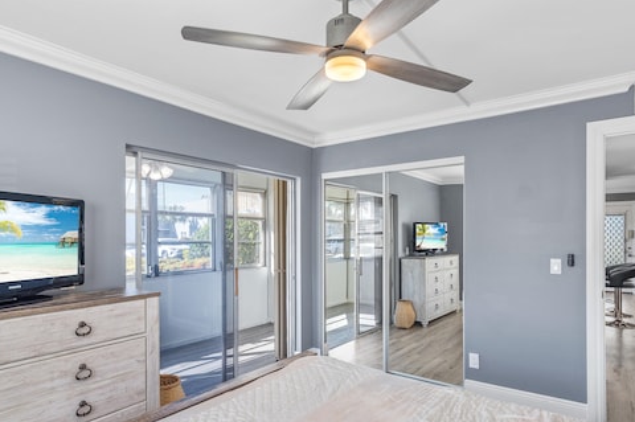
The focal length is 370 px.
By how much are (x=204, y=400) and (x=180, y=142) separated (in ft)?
7.17

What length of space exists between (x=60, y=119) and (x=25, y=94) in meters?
0.21

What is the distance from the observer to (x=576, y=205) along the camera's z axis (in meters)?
2.83

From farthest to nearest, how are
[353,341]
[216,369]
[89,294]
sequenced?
[353,341]
[216,369]
[89,294]

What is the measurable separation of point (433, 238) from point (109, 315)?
3138 millimetres

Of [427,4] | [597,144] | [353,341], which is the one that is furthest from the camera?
[353,341]

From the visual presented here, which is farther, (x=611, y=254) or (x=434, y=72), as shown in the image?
(x=611, y=254)

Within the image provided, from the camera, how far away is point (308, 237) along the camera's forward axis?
4.36m

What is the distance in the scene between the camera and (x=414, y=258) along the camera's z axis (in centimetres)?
413

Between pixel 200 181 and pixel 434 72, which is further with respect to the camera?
pixel 200 181

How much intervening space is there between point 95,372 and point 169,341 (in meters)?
1.29

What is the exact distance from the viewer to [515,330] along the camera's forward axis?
9.89ft

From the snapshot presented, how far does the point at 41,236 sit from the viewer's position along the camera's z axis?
2.19 meters

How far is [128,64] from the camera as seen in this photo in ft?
8.71

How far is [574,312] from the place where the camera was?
277 centimetres

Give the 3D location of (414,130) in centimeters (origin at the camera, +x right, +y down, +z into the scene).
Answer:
(96, -78, 373)

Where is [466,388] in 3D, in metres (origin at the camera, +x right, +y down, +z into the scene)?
(1.32, 1.58, 3.17)

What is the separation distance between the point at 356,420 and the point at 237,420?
17.7 inches

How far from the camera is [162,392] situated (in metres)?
2.66

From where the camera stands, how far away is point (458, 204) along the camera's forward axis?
3.63 metres

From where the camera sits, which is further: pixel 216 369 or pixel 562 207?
pixel 216 369

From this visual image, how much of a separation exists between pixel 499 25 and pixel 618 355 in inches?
163

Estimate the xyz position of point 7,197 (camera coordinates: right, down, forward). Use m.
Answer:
(-1.64, -0.06, 2.04)
